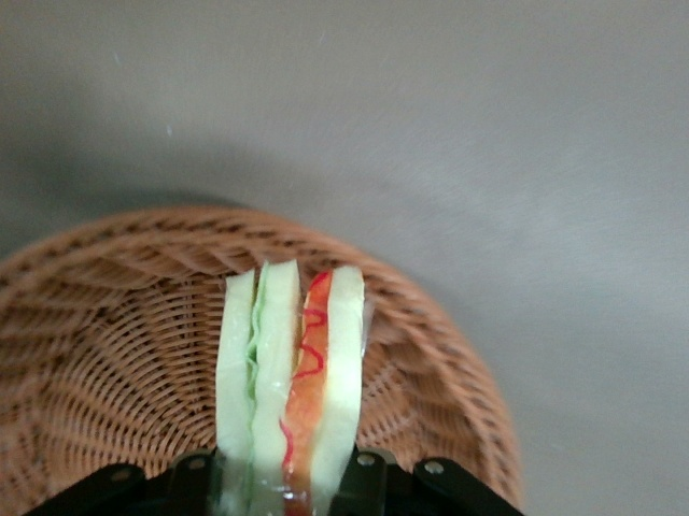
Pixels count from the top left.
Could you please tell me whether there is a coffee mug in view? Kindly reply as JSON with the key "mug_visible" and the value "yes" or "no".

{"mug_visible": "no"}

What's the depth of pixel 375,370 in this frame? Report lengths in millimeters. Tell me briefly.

The depth is 219mm.

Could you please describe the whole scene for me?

A sandwich in clear wrapping, with white bread and green, orange and red layers, is seen at the black gripper in front of a round woven basket. The basket is reddish-brown and sits against a plain grey surface.

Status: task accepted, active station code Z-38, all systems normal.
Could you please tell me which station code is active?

Station code Z-38

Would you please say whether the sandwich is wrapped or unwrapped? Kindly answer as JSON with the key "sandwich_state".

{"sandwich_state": "wrapped"}

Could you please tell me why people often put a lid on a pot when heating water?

A lid keeps the heat and steam in, so the water boils faster and uses less energy.

